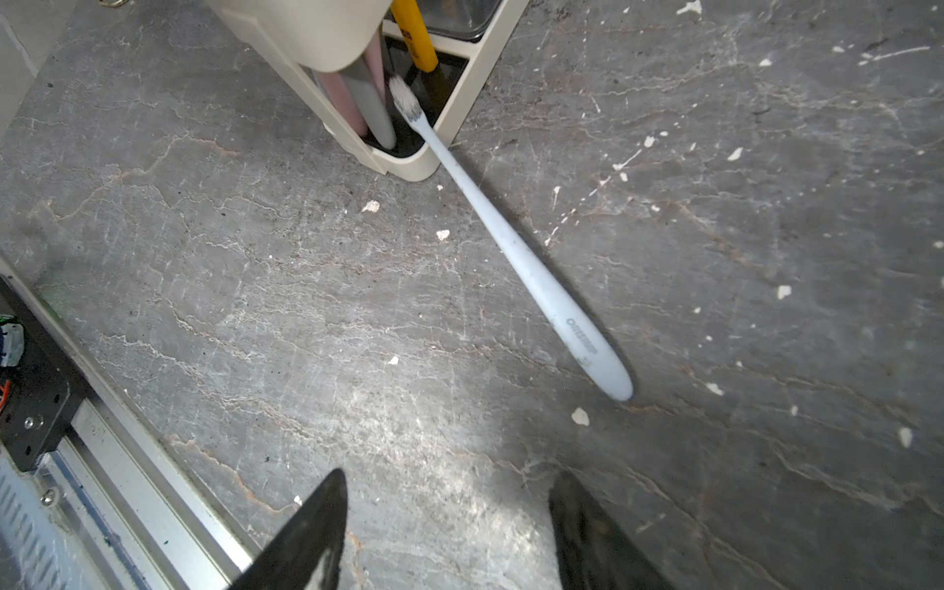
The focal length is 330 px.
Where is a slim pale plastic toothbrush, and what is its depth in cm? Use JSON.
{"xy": [578, 333], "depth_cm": 15.3}
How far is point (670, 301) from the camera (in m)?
0.150
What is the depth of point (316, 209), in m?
0.217
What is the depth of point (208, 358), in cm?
22.1
